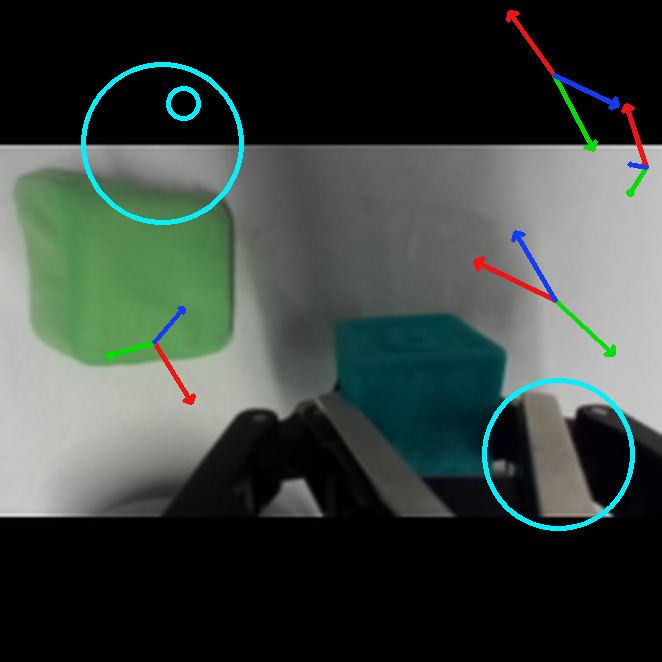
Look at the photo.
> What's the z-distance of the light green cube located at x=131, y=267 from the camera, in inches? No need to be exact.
The camera depth at the light green cube located at x=131, y=267 is 6 inches.
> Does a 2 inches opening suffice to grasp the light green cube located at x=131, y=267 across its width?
nope
